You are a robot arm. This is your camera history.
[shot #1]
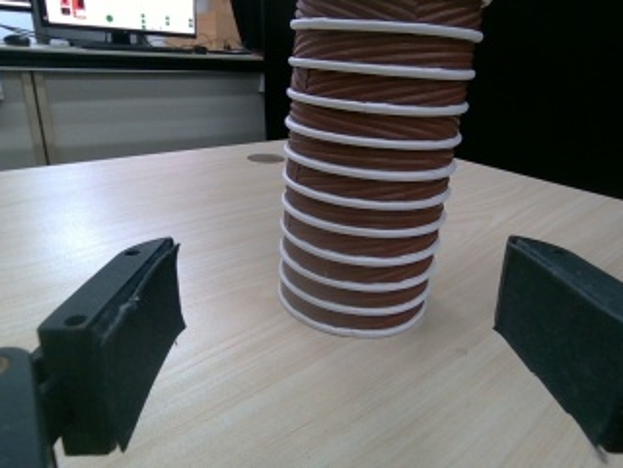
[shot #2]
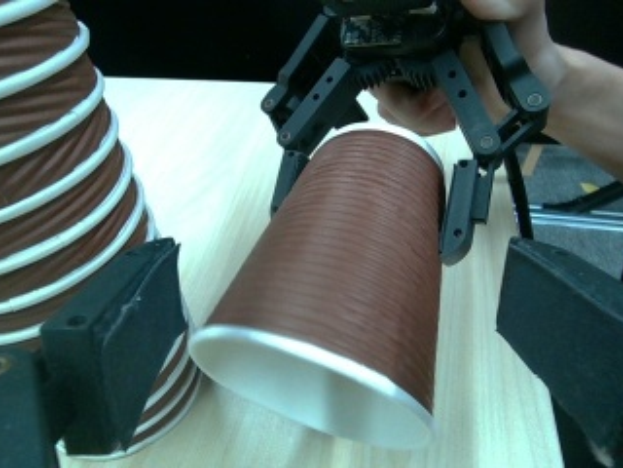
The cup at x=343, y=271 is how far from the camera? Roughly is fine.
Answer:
125 mm
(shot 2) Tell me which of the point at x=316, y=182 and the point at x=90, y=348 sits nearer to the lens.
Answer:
the point at x=90, y=348
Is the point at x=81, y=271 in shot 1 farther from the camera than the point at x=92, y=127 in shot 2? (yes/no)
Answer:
yes
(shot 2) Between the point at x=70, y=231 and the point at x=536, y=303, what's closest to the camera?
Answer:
the point at x=536, y=303
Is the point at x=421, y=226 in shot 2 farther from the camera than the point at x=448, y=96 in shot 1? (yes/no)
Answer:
no
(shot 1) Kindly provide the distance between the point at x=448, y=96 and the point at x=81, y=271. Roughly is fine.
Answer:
230 mm
